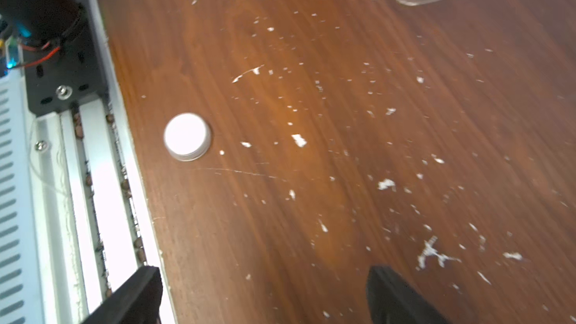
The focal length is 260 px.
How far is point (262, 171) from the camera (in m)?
0.237
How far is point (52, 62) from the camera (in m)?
0.268
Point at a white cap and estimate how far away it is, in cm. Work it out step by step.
Position in the image: (187, 137)
Edges: (173, 118), (200, 156)
Size in the image = √((200 − 173)² + (156 − 118)²) = 47 px
True size ≈ 4.3 cm
Distance from the camera = focal length × true size / size in the image = 260 × 4.3 / 47 = 23.8 cm
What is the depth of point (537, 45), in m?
0.302
